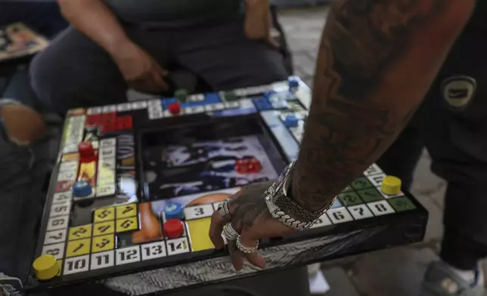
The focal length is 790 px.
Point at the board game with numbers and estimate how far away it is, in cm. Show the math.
Location: (180, 188)
Edge pixels: (47, 200), (413, 197)
Span in pixels = sqrt((413 - 47)^2 + (200 - 197)^2) = 366 px
Real span ≈ 59.0 cm
Depth = focal length * real span / span in pixels = 790 * 59.0 / 366 = 127.3 cm
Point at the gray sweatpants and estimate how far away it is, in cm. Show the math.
Location: (183, 48)
Edge pixels: (31, 73), (278, 50)
Span in pixels = sqrt((278 - 31)^2 + (73 - 50)^2) = 248 px
Real span ≈ 56.0 cm
Depth = focal length * real span / span in pixels = 790 * 56.0 / 248 = 178.4 cm
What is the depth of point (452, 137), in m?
1.356
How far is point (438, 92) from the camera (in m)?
1.353
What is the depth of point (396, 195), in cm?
124.7
